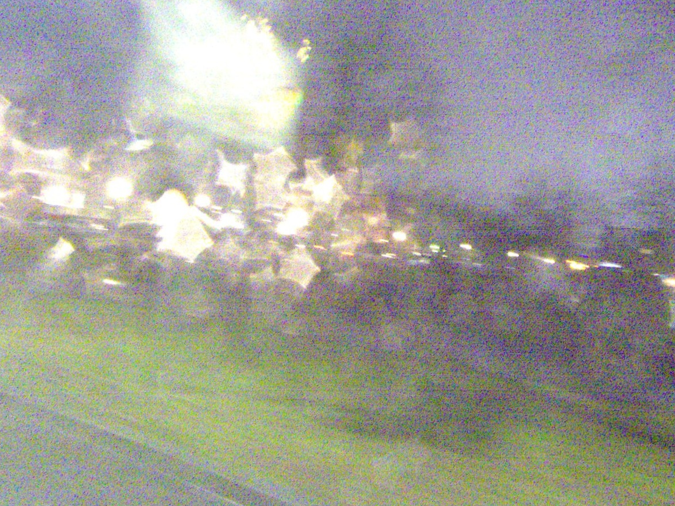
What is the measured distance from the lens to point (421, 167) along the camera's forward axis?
15.8 m

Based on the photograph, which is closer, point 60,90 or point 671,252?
point 60,90

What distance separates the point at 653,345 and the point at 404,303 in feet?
20.1

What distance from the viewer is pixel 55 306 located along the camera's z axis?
9.33 meters

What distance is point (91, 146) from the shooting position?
578 inches

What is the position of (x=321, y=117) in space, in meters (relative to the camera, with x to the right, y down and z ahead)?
(-0.16, -1.40, 6.16)

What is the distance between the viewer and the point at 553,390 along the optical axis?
21.7 ft

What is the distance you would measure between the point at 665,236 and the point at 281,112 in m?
34.1

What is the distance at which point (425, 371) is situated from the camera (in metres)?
7.25

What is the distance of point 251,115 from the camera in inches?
227

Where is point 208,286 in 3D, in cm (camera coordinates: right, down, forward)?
(-338, 86, 1543)

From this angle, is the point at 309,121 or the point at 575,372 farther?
the point at 575,372

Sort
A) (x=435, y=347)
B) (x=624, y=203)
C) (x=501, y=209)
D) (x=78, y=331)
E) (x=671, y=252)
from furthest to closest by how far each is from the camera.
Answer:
(x=501, y=209), (x=624, y=203), (x=671, y=252), (x=435, y=347), (x=78, y=331)

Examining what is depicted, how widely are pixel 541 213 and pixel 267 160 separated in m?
41.2

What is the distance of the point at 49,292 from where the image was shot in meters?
11.3

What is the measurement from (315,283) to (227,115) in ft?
43.5

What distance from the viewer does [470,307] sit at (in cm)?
1558

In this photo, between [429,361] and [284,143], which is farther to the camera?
[429,361]

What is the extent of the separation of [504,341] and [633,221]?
28028 millimetres

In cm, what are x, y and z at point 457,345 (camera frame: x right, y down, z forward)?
(202, 150, 935)

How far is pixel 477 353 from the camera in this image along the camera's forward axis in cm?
880

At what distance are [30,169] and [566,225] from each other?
37.7 metres

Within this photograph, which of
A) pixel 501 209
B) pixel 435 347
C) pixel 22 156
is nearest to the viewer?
pixel 435 347
